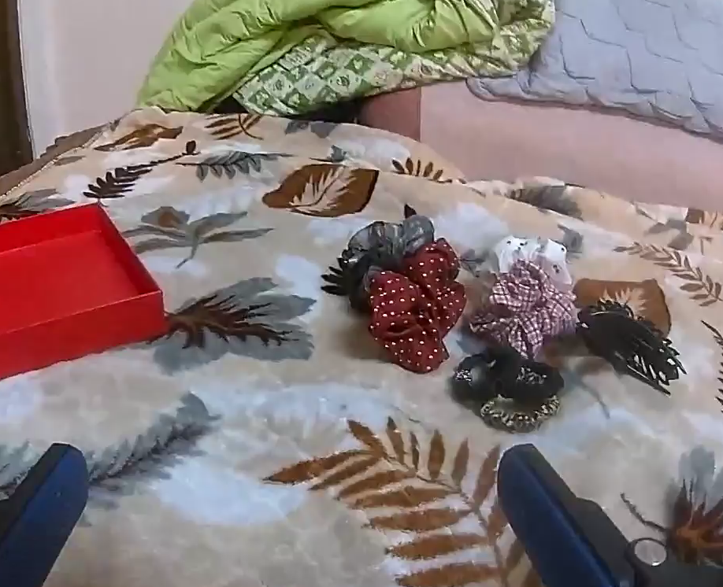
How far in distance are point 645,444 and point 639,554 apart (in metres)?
0.24

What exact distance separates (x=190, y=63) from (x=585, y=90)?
0.69 meters

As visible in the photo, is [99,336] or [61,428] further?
[99,336]

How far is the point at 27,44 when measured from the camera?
0.89 meters

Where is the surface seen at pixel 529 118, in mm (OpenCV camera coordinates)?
(281, -283, 723)

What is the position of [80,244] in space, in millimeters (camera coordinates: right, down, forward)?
(-293, -54, 446)

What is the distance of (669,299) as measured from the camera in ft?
1.60

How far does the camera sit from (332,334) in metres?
0.37

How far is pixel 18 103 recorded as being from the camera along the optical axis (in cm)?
92.4

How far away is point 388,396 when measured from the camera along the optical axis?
0.973ft

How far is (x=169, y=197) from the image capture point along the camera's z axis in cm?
57.7

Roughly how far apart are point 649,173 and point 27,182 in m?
1.00

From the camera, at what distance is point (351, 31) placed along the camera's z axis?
2.425ft

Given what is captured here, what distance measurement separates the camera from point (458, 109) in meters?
0.73

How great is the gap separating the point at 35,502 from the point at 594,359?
38.2cm

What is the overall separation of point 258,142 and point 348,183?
216 mm

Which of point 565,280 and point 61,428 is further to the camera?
point 565,280

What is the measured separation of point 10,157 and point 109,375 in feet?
3.52

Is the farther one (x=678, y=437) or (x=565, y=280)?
(x=565, y=280)

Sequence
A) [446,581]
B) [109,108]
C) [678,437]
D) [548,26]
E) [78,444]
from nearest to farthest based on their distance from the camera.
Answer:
1. [446,581]
2. [78,444]
3. [678,437]
4. [548,26]
5. [109,108]

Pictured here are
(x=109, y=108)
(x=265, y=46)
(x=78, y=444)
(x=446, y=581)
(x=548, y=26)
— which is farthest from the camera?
(x=109, y=108)

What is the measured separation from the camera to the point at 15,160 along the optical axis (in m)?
0.98

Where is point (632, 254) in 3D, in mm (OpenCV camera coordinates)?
(363, -53, 571)
